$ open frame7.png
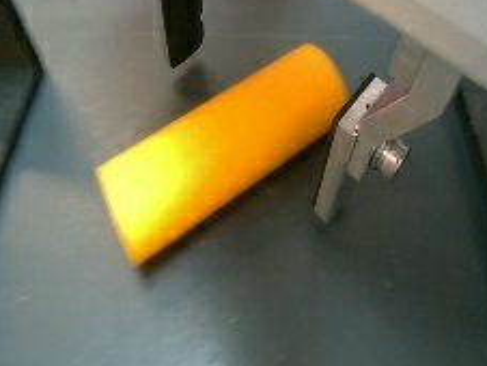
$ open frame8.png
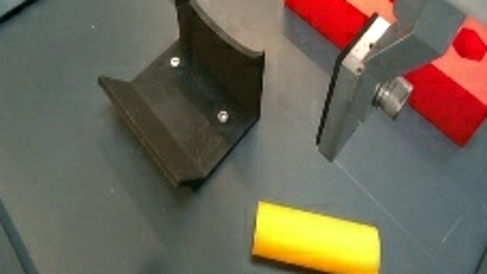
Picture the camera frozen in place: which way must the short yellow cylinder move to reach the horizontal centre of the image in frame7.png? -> right
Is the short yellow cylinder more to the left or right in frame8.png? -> right
